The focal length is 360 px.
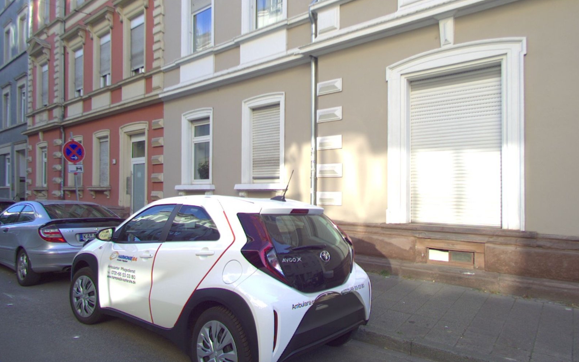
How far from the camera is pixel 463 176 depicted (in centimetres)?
594

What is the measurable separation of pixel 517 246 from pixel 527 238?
0.53ft

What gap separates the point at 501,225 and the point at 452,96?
2.11 metres

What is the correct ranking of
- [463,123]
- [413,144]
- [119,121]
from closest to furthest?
[463,123] → [413,144] → [119,121]

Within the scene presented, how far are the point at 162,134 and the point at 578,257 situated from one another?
9957mm

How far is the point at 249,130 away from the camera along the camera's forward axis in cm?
868

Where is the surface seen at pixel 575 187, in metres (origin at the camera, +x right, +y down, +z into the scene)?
(3.72, 0.08, 4.85)

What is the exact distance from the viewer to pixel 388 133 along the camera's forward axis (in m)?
6.35

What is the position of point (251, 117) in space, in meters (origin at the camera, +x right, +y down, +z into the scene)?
(-0.93, -1.48, 8.75)

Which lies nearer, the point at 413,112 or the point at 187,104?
the point at 413,112

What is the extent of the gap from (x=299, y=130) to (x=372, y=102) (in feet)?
5.85

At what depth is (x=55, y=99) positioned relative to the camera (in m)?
15.3

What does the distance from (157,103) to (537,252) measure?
32.9ft

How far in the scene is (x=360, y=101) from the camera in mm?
6688

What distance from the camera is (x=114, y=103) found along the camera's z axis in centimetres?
1262

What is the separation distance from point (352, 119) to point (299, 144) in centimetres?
143

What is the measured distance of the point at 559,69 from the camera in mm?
4970

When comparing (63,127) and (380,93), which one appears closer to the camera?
(380,93)

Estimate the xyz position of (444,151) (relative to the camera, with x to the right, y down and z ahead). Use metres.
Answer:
(2.55, -0.47, 6.08)

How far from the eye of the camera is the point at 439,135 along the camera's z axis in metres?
6.13

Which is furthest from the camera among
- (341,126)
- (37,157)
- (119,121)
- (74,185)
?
(37,157)

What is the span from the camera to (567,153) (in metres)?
4.89

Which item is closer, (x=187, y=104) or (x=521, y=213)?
(x=521, y=213)
